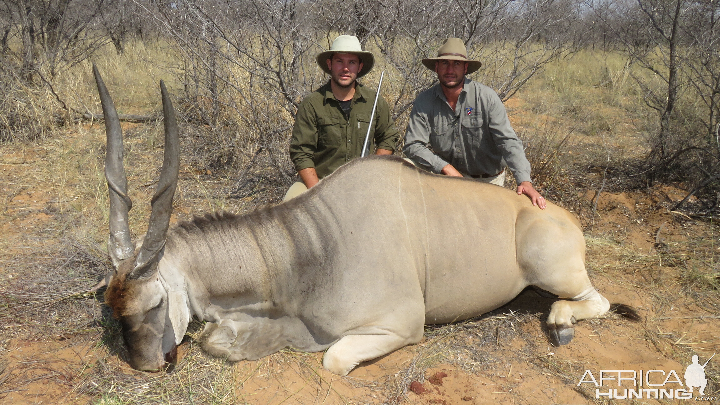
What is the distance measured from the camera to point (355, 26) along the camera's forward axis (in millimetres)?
6195

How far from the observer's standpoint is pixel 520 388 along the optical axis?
3004 mm

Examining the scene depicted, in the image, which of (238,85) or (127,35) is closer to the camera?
(238,85)

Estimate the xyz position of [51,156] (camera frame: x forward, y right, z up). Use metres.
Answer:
(6.32, -3.94, 0.59)

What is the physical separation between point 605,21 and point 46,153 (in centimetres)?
735

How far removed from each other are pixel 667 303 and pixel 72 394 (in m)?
4.15

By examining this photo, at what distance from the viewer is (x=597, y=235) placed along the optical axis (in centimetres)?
491

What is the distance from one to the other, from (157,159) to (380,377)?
466cm

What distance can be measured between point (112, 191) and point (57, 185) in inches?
142

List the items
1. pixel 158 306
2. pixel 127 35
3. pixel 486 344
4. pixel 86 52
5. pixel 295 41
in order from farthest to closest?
pixel 127 35
pixel 86 52
pixel 295 41
pixel 486 344
pixel 158 306

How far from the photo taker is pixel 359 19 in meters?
6.25

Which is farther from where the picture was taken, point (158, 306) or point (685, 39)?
point (685, 39)

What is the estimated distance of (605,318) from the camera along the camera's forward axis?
3.59 m

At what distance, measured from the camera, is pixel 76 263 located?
4.05 metres

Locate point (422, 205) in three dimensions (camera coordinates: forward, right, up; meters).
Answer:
(3.32, 0.42, -0.02)

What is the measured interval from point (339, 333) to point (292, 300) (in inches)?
14.1

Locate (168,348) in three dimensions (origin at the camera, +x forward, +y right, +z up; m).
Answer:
(2.91, -1.13, -0.86)

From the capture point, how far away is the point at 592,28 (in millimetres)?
11594

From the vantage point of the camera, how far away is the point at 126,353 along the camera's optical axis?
10.3 feet

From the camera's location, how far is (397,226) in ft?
10.5

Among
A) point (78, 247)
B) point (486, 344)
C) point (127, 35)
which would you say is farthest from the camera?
point (127, 35)

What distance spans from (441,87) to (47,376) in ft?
12.0

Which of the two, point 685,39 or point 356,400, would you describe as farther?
point 685,39
